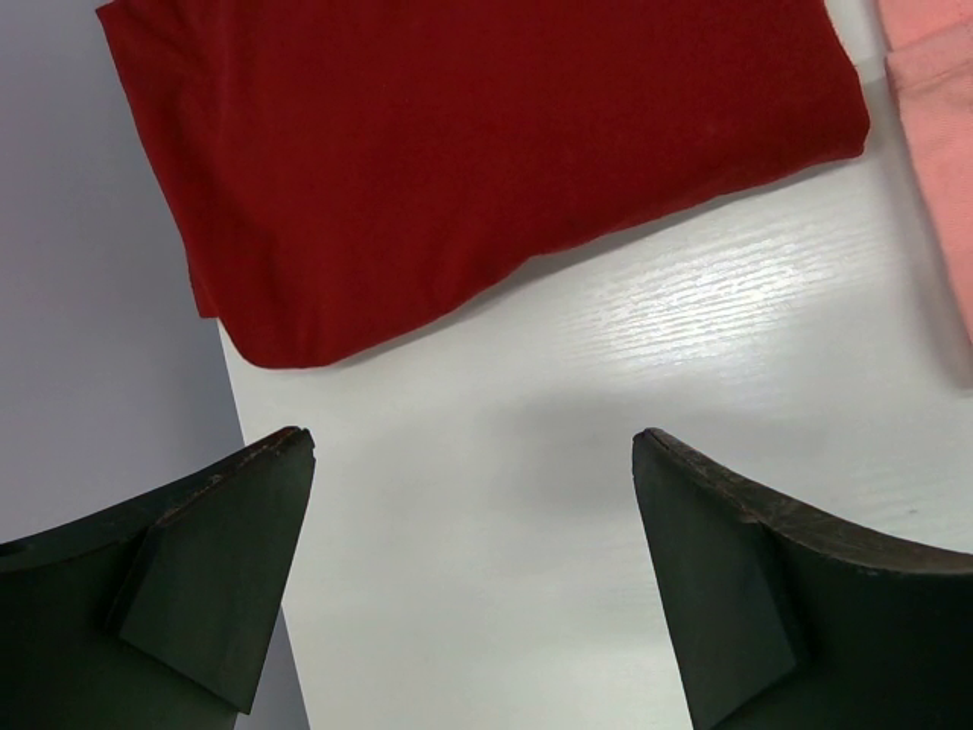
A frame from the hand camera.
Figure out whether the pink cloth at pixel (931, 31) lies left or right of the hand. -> right
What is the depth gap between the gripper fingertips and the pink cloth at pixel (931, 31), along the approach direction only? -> 9.6 cm
